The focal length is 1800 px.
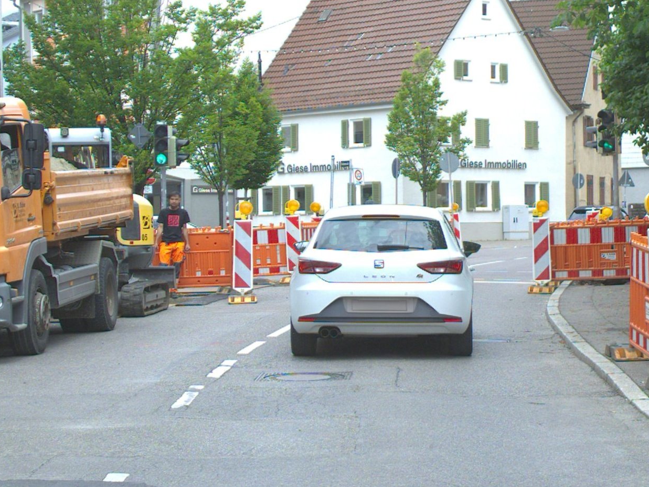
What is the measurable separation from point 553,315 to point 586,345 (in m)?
5.70

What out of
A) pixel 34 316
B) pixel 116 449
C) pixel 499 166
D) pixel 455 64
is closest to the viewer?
pixel 116 449

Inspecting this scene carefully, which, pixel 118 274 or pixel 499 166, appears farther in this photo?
pixel 499 166

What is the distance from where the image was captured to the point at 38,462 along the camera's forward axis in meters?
10.6

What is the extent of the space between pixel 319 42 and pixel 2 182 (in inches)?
2349

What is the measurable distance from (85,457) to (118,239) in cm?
1165

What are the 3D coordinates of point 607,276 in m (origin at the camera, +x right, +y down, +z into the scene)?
(4.72, 0.55, 29.97)

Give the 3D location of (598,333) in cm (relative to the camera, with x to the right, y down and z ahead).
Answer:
(291, 95, 1910)

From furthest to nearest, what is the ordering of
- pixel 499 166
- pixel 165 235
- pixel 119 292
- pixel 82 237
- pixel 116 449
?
pixel 499 166
pixel 165 235
pixel 119 292
pixel 82 237
pixel 116 449

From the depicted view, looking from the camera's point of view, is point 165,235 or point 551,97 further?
point 551,97

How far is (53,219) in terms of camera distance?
18136 mm

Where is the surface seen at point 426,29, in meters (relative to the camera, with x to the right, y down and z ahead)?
(4.10, -8.57, 72.32)

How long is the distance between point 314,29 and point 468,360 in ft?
205

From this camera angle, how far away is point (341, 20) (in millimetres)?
77473

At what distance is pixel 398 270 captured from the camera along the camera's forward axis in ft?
52.8

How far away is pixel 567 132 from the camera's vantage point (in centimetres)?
7439

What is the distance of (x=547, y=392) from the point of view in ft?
46.7

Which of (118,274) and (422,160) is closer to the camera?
(118,274)

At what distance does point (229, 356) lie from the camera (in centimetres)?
1713

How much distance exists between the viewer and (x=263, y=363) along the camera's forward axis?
53.9 ft

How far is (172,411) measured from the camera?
1282 cm

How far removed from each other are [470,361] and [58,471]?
7134mm

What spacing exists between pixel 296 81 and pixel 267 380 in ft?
202
